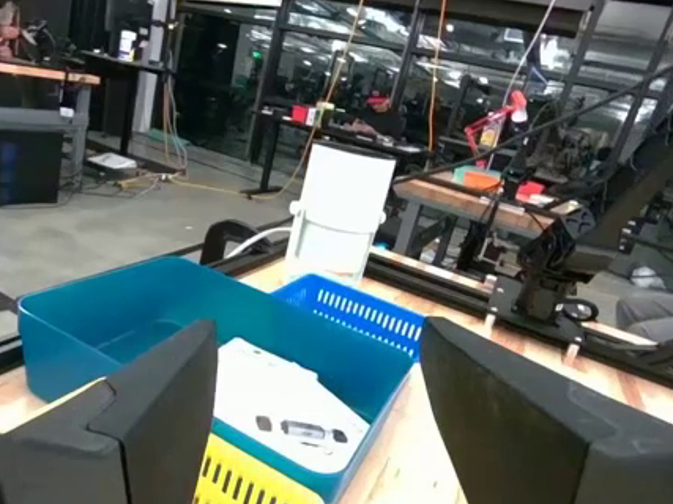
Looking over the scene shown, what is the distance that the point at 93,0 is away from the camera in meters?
3.23

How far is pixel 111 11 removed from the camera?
3267 mm

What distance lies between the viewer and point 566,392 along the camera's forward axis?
75 millimetres

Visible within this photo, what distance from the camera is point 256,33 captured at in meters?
4.28

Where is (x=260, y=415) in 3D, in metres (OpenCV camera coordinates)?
(-0.052, 0.111, 0.344)

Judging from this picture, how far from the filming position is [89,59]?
10.791ft

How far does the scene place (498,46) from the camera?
13.041 feet

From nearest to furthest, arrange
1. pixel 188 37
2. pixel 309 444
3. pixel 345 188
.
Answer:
pixel 309 444 < pixel 345 188 < pixel 188 37

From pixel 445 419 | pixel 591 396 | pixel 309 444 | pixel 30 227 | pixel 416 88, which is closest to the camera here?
pixel 591 396

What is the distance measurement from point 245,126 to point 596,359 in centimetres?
417.0

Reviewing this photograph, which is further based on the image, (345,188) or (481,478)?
(345,188)

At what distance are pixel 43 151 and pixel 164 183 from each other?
133.4 centimetres

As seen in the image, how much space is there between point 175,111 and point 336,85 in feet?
5.10

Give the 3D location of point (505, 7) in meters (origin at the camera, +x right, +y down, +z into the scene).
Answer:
(1.235, -1.816, 3.922)

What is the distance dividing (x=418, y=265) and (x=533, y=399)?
0.84 m

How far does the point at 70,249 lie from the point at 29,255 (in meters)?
0.22

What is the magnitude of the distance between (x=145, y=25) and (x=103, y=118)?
121.8cm

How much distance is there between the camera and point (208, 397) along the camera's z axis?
0.09m

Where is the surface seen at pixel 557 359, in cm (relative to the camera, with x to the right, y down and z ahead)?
(27.7, 13.7, 68.0)

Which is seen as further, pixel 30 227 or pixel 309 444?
pixel 30 227

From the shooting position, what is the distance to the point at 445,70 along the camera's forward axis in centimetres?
406.1

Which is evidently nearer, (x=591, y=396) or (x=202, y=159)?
(x=591, y=396)

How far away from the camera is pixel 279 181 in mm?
4507
